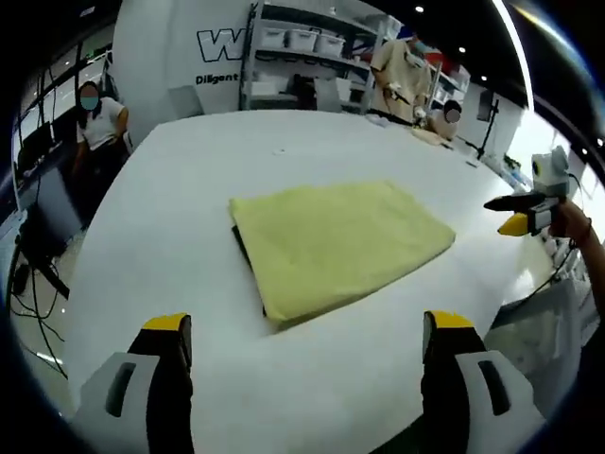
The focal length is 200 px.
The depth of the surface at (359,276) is 10 in.
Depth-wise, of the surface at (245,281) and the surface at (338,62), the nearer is the surface at (245,281).
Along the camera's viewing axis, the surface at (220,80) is 70 in out.
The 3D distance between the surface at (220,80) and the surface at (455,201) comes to 102 in.
